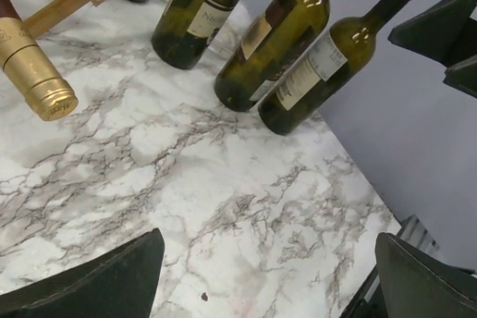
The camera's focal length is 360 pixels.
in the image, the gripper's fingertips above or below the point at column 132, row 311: above
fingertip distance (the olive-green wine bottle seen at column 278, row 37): 0.40 m
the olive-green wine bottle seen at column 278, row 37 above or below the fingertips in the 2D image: above
